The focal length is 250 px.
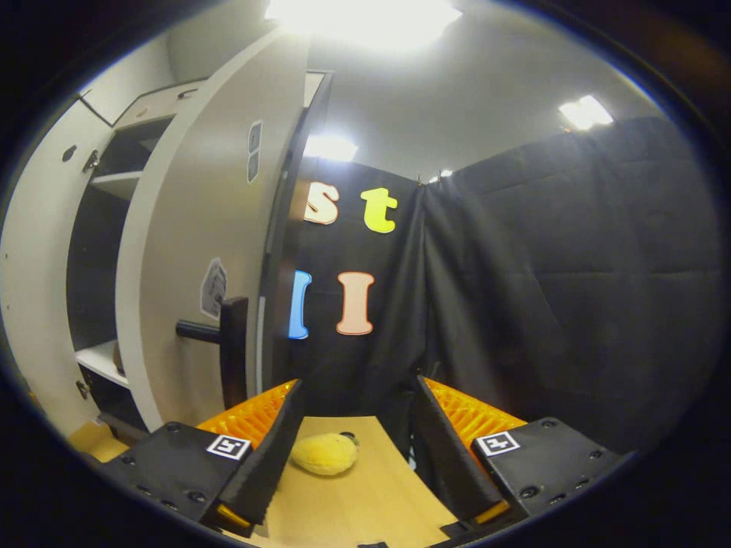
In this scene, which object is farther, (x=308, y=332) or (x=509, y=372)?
(x=308, y=332)

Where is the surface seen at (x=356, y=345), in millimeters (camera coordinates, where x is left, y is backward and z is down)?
(34, -954, 330)

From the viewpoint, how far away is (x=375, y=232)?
111.7cm

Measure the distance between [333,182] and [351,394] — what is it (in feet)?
3.574

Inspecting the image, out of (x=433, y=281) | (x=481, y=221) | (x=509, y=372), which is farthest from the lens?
(x=433, y=281)

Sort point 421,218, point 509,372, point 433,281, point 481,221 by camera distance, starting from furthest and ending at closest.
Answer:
point 421,218, point 433,281, point 481,221, point 509,372

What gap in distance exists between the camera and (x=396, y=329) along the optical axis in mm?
1014

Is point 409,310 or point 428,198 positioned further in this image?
point 428,198

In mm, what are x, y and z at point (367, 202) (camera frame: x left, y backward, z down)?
(-11, -1142, -394)

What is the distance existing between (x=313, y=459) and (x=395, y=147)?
1.658m

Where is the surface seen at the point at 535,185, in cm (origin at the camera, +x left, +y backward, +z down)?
(-59.4, -63.9, -35.3)

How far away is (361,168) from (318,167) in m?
0.250

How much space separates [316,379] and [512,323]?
0.739 meters

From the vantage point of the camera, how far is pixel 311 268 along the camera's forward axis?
925mm

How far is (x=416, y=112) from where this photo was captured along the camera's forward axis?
3.549 ft

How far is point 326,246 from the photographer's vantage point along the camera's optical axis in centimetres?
98.0

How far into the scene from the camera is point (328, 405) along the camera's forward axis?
853mm

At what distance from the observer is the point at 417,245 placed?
115.9 cm

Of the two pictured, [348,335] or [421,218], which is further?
[421,218]

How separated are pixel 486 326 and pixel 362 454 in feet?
2.002

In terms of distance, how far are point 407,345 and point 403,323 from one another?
107mm

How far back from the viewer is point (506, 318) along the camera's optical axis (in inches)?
25.72

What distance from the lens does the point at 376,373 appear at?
95.0 centimetres
